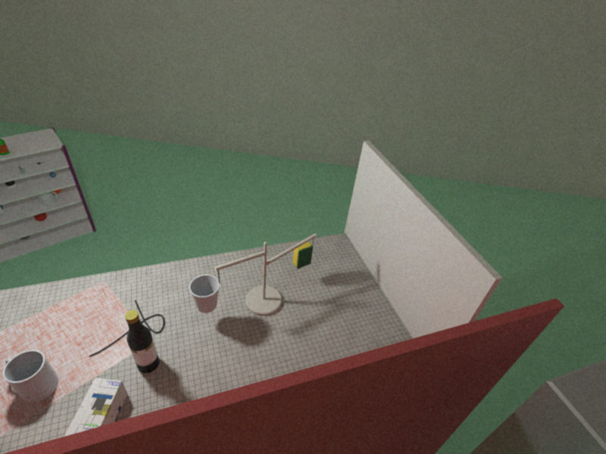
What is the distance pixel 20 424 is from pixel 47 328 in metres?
0.28

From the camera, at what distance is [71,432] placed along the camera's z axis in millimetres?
835

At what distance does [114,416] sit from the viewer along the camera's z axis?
91.8cm

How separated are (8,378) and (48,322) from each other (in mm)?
237

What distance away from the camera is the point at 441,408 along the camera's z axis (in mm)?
884

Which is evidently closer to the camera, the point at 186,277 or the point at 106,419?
the point at 106,419

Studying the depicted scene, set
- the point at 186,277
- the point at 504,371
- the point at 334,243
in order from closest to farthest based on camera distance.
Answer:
the point at 504,371, the point at 186,277, the point at 334,243

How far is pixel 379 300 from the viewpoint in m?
1.30

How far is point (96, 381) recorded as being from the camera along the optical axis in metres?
0.93

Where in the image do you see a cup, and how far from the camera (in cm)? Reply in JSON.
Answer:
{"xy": [203, 289], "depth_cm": 111.5}

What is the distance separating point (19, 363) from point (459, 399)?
111.1 centimetres

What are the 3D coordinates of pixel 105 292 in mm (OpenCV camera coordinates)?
(-661, 220, 1225)

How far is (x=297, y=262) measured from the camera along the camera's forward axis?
1.24 metres

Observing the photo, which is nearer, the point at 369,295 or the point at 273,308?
the point at 273,308

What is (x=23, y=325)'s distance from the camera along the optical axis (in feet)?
3.63

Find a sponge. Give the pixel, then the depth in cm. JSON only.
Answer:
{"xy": [303, 255], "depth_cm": 122.4}

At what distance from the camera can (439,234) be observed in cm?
99.1

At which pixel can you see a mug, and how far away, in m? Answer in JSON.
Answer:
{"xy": [25, 369], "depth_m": 0.964}

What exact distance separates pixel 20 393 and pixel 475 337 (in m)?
1.07

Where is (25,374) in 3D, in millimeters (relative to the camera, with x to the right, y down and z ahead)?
(-737, 393, 970)
